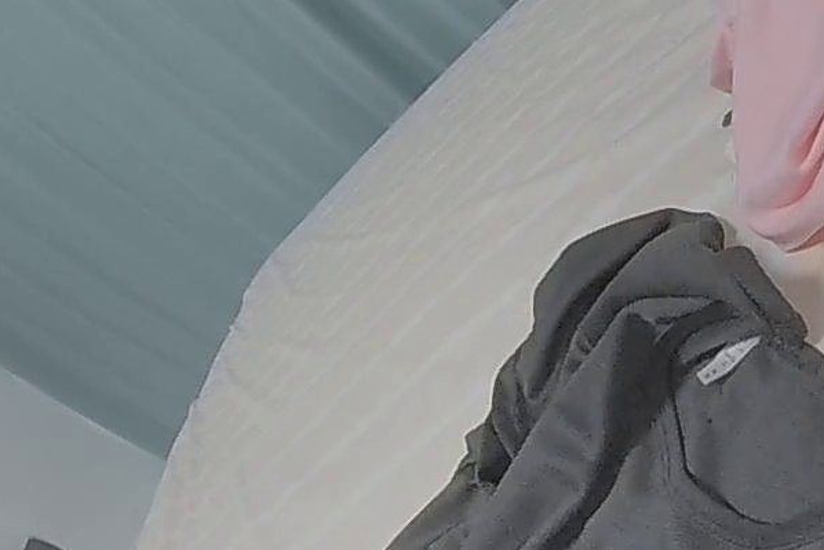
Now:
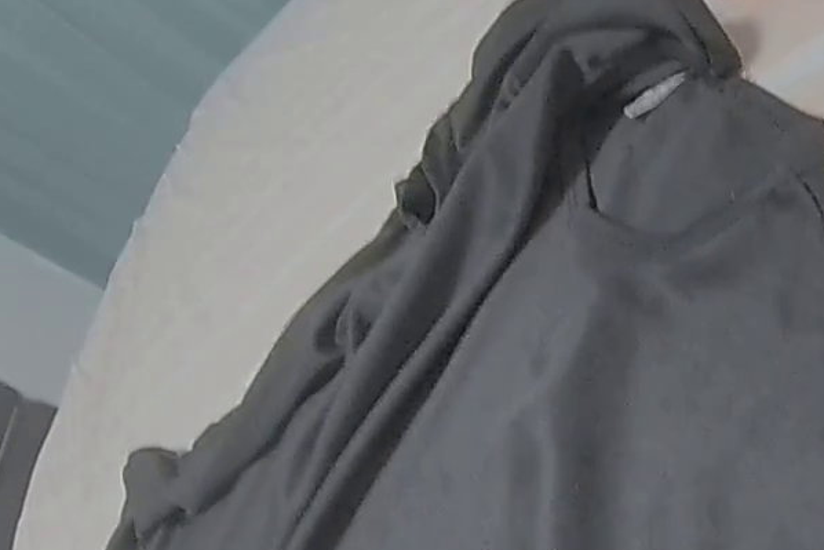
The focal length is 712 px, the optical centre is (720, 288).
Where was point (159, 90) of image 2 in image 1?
[207, 264]
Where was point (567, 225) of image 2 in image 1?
[660, 496]
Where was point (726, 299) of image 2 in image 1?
out of view
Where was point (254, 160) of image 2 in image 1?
[309, 363]
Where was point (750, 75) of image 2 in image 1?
out of view
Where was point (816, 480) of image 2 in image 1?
out of view
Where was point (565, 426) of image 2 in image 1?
out of view
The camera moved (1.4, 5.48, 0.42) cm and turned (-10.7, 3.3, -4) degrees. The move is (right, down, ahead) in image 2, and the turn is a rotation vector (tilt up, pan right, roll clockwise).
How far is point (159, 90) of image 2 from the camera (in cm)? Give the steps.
Same point in image 1: (207, 264)
Lens distortion: too large to triangulate
Depth by eye ≈ 157.2 cm
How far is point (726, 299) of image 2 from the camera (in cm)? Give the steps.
Same point in image 1: out of view, so can't triangulate
Depth by eye ≈ 21.1 cm
